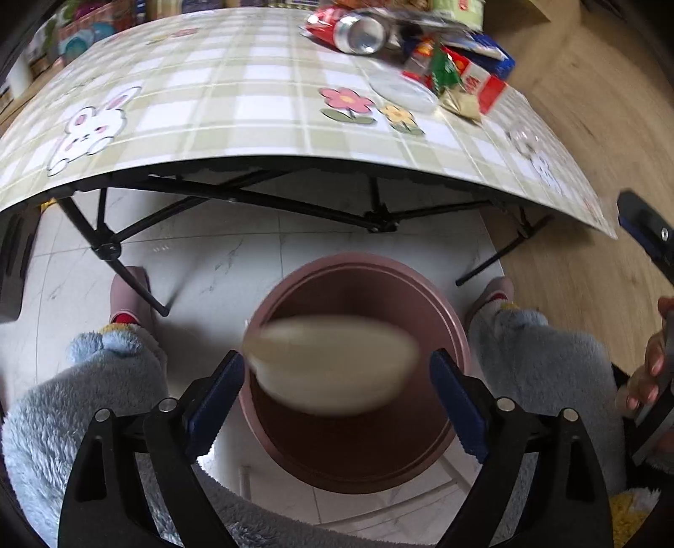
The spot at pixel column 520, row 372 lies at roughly 313 mm from the camera.
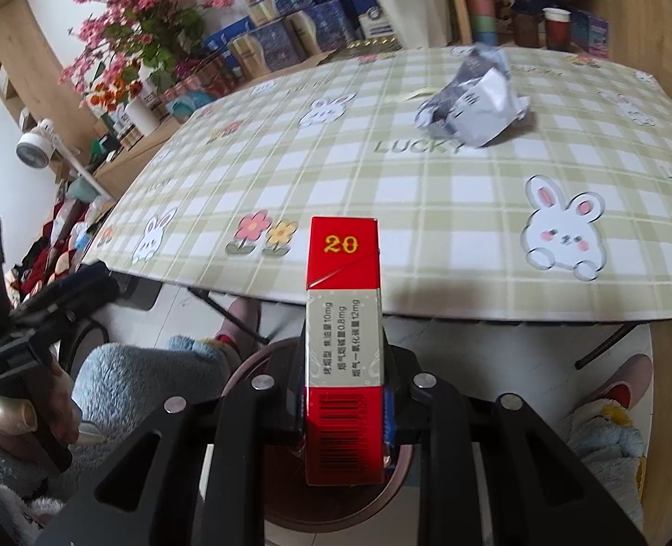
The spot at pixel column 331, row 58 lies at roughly 606 mm from the camera.
